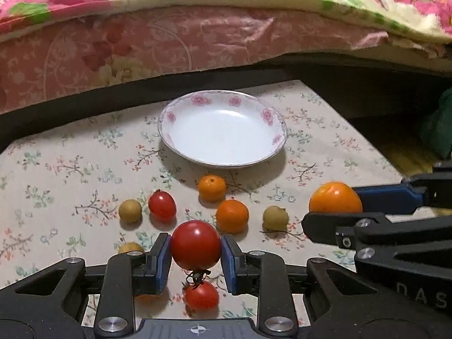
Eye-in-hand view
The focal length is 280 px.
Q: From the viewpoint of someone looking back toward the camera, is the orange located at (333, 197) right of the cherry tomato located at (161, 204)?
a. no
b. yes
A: a
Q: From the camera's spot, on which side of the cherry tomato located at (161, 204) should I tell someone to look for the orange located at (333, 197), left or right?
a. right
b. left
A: a
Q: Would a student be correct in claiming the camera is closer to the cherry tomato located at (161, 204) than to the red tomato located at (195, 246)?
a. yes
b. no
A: b
